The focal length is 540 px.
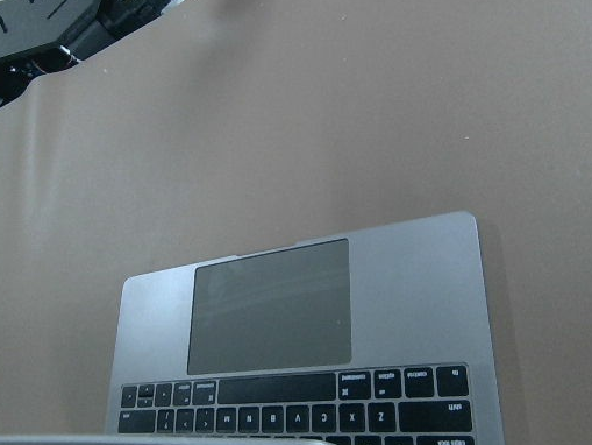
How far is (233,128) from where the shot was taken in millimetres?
478

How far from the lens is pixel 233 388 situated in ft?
1.231

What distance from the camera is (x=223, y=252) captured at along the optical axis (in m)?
0.435

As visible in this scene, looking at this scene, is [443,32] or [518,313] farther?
[443,32]

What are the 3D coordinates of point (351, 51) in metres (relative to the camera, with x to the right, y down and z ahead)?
(0.045, -0.137, 0.436)

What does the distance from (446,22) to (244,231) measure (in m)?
0.217

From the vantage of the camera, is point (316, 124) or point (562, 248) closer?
point (562, 248)

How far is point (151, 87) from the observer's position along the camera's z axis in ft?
1.841

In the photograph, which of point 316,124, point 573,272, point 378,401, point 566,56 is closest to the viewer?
point 573,272

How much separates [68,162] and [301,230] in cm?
33.3

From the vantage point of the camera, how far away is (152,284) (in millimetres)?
454

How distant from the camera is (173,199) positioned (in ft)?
1.597

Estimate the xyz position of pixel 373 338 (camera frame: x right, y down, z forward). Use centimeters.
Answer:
(4.8, 7.2, 33.5)

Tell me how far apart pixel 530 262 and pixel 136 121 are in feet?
1.337

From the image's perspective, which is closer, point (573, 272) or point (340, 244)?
point (573, 272)

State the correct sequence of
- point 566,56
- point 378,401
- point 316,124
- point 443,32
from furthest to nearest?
point 316,124 → point 443,32 → point 566,56 → point 378,401

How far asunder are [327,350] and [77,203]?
0.345 metres

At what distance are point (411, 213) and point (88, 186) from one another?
357 millimetres

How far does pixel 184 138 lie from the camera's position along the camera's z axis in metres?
0.508

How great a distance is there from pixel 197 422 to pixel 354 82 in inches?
11.09

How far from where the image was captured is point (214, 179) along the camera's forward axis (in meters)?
0.469

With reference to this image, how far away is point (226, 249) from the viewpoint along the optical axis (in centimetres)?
43.4

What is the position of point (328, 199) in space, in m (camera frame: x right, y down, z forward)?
(0.024, -0.017, 0.399)
